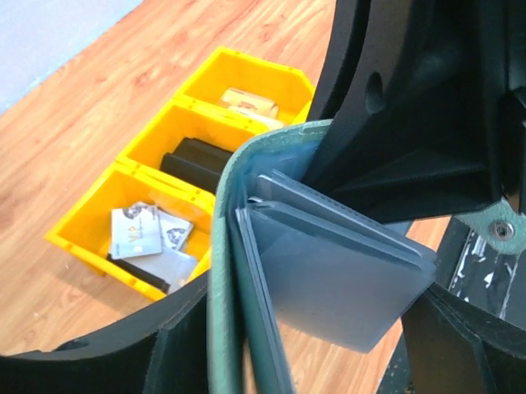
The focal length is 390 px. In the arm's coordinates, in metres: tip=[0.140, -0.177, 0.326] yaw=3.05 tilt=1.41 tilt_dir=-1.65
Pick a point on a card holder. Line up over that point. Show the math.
Card holder: pixel (233, 272)
Where the gripper would land: (317, 270)
Error right in the image ≈ -0.020 m
Error up in the image ≈ -0.021 m
Image right, in the arm's axes = (cos(yaw), sin(yaw)) = (cos(3.05), sin(3.05)) = (-0.996, 0.091)
Image up, in the arm's axes = (-sin(yaw), cos(yaw)) = (-0.091, -0.996)
Move = error right × image right + error up × image up = -0.020 × (-0.996, 0.091) + (-0.021) × (-0.091, -0.996) = (0.022, 0.019) m
Goal = tip + move = (0.140, -0.177) + (0.022, 0.019) = (0.162, -0.158) m
Length of the move = √(0.022² + 0.019²) = 0.029 m
Lined up to begin with (within 0.02 m)? 0.029 ≥ 0.02, so no
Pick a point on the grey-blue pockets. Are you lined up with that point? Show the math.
Grey-blue pockets: pixel (336, 272)
Where the gripper would land: (317, 270)
Error right in the image ≈ 0.006 m
Error up in the image ≈ -0.015 m
Image right, in the arm's axes = (cos(yaw), sin(yaw)) = (cos(3.05), sin(3.05)) = (-0.996, 0.091)
Image up, in the arm's axes = (-sin(yaw), cos(yaw)) = (-0.091, -0.996)
Move = error right × image right + error up × image up = 0.006 × (-0.996, 0.091) + (-0.015) × (-0.091, -0.996) = (-0.005, 0.015) m
Goal = tip + move = (0.140, -0.177) + (-0.005, 0.015) = (0.135, -0.162) m
Length of the move = √((-0.005)² + 0.015²) = 0.016 m
Lined up (within 0.02 m)? 0.016 < 0.02, so yes
